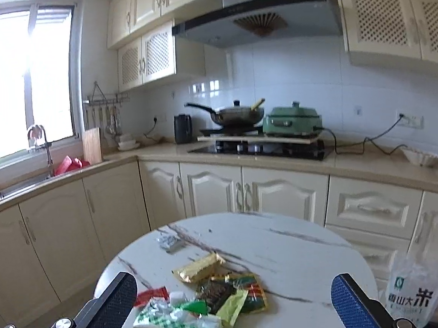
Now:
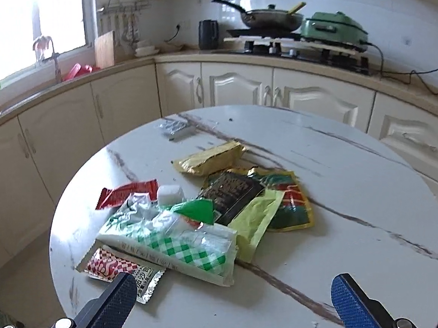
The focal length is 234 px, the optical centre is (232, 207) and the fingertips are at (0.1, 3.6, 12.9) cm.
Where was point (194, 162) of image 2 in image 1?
[188, 272]
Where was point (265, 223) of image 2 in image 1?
[238, 311]
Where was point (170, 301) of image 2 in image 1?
out of view
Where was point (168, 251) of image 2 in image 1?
out of view
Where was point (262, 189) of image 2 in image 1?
[235, 290]
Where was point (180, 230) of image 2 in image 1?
[189, 320]
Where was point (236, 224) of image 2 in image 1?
[220, 313]
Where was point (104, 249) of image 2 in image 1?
out of view
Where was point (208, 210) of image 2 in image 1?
[203, 306]
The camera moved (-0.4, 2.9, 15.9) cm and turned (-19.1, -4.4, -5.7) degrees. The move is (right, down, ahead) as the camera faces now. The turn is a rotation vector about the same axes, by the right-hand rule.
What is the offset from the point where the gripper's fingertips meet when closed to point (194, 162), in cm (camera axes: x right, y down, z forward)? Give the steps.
Same point in image 1: (188, 272)
Lens distortion: too large to triangulate
Depth by eye ≈ 30.0 cm
Right of the camera ≈ -4.9 cm
Down from the camera ≈ -6.0 cm
From the fingertips = (right, down, depth) − fingertips = (-4.9, -6.0, 30.0) − (0.1, 3.6, 12.9) = (-5.0, -9.6, 17.1) cm
Between the fingers? no
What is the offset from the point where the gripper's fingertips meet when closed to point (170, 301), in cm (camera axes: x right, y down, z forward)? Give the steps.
Same point in image 1: out of view, so can't triangulate
Depth by eye ≈ 17.1 cm
Right of the camera ≈ -4.9 cm
Down from the camera ≈ 7.5 cm
From the fingertips = (right, down, depth) − fingertips = (-4.9, 7.5, 17.1) − (0.1, 3.6, 12.9) = (-5.0, 3.9, 4.2) cm
Between the fingers? no
